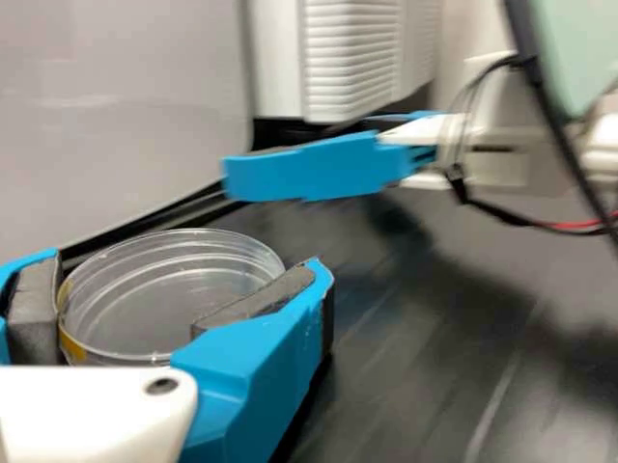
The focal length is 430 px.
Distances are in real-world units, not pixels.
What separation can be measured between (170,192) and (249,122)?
0.102 meters

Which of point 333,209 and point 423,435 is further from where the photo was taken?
point 333,209

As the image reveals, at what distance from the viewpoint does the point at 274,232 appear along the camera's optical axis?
10.88 inches

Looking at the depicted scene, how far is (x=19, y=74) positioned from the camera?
0.709ft

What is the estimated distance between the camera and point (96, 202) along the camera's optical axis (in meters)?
0.266

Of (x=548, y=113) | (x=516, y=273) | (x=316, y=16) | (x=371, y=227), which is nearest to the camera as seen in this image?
(x=548, y=113)

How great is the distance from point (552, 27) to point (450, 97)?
55.3 centimetres

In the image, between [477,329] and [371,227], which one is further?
[371,227]

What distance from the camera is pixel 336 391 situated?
0.511ft

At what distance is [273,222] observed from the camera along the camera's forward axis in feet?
0.958

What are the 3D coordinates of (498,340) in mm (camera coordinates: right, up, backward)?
(78, -46, -176)

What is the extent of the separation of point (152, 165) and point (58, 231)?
0.237 ft

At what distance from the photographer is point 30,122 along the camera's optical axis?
225mm

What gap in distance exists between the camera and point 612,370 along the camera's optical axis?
0.159 metres

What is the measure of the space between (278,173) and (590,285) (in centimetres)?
16.6

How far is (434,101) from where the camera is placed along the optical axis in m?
0.651

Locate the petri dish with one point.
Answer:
[146,304]

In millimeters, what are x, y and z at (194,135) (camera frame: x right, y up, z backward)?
(-81, 68, -319)
